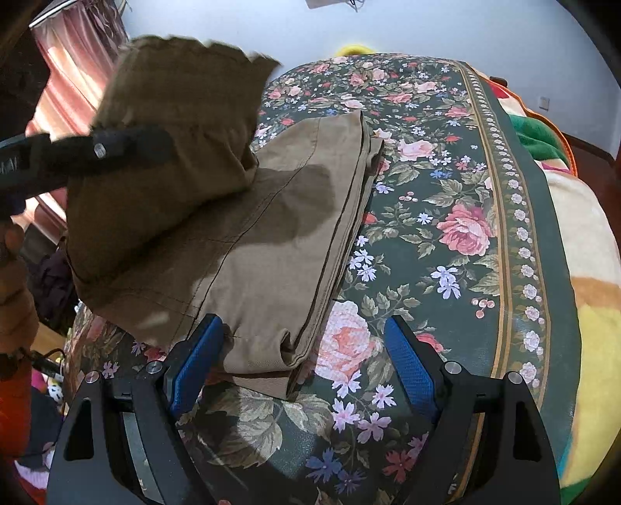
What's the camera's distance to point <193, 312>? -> It's roughly 114 millimetres from the lens.
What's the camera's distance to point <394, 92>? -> It's roughly 416 millimetres from the lens.
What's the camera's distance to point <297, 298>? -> It's roughly 125 millimetres from the lens.
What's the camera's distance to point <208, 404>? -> It's roughly 89 millimetres from the lens.
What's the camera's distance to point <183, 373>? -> It's roughly 68 millimetres from the lens.
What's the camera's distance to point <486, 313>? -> It's roughly 107 millimetres from the lens.
